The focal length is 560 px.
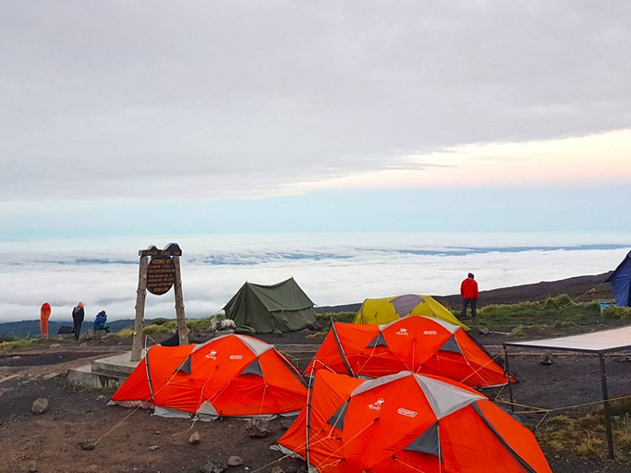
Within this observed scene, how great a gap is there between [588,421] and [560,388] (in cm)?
245

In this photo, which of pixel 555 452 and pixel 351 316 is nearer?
pixel 555 452

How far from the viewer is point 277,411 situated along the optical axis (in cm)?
1090

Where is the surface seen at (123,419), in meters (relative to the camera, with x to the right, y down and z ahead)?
(-3.82, 3.65, 11.15)

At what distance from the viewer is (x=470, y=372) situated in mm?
12249

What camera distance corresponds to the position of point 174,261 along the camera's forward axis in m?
15.3

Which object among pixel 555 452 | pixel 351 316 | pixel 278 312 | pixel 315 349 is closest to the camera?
pixel 555 452

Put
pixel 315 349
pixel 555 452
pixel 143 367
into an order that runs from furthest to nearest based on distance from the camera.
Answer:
pixel 315 349
pixel 143 367
pixel 555 452

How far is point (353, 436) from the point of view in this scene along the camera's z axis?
7.60m

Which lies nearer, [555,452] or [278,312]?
[555,452]

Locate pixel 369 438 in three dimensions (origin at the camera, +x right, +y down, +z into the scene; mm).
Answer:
(722, 2719, 7459)

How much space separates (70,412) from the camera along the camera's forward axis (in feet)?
39.4

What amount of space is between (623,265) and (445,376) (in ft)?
53.3

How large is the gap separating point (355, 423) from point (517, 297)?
120 feet

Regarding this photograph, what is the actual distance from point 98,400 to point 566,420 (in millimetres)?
9963

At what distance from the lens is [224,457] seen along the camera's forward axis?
29.0ft

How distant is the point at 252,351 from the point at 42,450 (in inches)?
159

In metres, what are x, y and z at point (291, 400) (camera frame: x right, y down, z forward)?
(-0.48, 3.28, 11.11)

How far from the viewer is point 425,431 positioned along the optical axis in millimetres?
7000

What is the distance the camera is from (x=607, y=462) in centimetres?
780

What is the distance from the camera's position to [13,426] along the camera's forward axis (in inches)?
441

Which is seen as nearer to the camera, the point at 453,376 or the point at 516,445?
the point at 516,445

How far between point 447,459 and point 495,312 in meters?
20.3
